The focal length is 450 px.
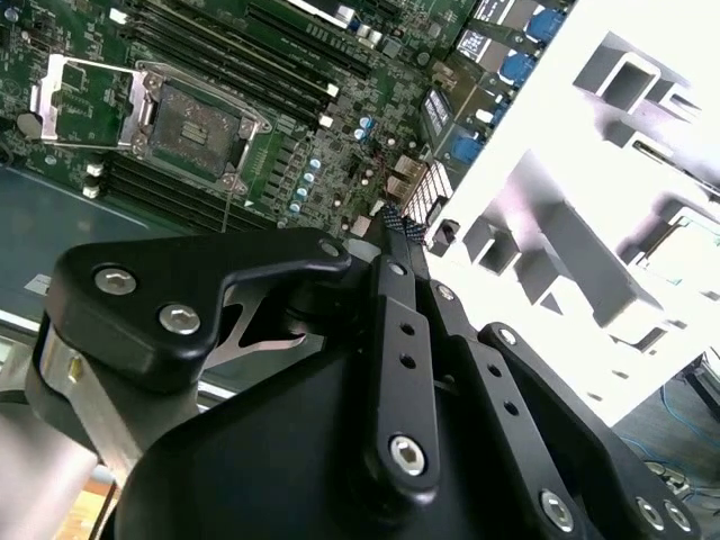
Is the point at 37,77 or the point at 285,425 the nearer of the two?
the point at 285,425

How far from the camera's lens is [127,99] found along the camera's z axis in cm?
31.8

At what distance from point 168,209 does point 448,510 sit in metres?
0.360

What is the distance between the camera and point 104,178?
1.146ft

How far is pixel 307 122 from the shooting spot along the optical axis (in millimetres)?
330

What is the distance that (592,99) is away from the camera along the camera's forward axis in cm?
32.9

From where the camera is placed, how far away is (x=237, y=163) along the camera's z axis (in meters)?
0.347

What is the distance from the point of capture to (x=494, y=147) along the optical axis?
0.186 m

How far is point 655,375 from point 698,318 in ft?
0.260

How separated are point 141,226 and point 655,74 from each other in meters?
0.392

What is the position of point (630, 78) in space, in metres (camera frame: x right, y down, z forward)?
(0.183, -0.128, 0.297)

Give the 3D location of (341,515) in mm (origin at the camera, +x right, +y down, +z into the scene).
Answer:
(-2, 33, 58)

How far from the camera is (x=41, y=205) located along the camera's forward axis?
336 mm

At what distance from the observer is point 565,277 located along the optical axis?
14.40 inches

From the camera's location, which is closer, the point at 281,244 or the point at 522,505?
the point at 522,505

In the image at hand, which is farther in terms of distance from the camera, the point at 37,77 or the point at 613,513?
the point at 37,77

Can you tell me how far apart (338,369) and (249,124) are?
0.938 ft
